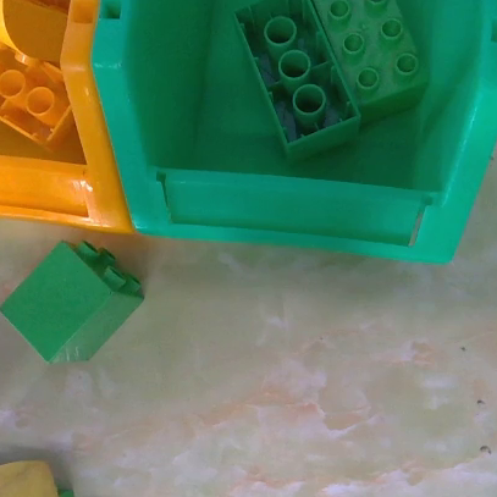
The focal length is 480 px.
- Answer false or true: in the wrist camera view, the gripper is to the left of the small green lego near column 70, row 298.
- False.
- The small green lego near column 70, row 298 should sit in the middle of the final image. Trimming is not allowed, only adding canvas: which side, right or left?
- Left.
